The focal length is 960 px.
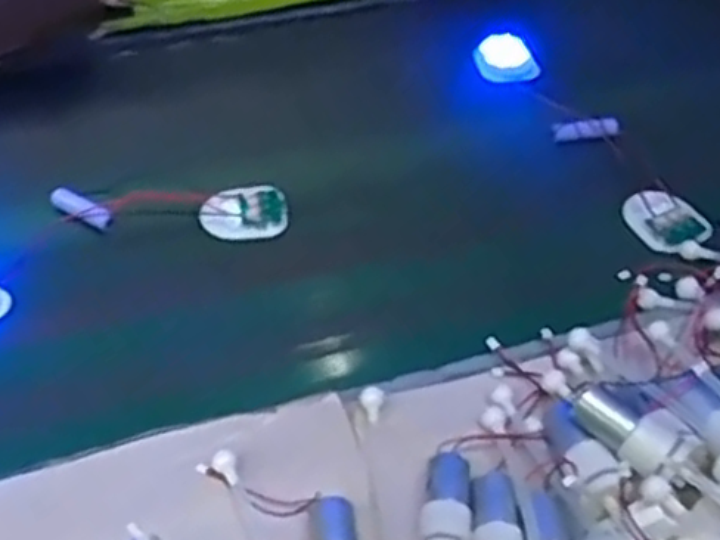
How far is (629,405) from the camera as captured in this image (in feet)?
1.703

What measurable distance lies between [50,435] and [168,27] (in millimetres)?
367

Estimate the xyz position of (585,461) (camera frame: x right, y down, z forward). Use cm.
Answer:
(11.3, 9.6, 48.0)

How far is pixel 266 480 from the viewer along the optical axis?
1.690ft

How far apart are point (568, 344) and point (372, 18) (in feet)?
1.338

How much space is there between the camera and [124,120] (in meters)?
0.758

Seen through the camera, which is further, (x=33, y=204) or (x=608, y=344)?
(x=33, y=204)

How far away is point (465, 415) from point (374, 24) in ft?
1.415

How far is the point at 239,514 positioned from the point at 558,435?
174 mm

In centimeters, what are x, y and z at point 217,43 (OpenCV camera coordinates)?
(-12.1, -19.2, 81.6)

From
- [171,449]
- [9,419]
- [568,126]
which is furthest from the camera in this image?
[568,126]

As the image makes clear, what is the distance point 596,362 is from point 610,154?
0.198 m

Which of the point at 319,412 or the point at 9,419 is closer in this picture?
the point at 319,412

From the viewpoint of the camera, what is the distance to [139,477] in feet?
1.703

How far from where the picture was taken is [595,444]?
0.477 meters

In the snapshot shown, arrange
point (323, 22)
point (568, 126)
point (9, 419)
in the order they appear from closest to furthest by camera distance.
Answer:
point (9, 419) < point (568, 126) < point (323, 22)

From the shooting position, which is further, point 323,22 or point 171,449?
point 323,22

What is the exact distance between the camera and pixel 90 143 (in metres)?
0.737

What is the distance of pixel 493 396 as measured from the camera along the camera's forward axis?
55.3cm

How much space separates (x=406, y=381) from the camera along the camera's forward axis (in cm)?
56.7

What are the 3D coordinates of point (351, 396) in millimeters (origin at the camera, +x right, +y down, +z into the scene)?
(-5, 73, 555)

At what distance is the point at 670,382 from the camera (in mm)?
518

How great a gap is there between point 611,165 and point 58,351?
1.359 ft
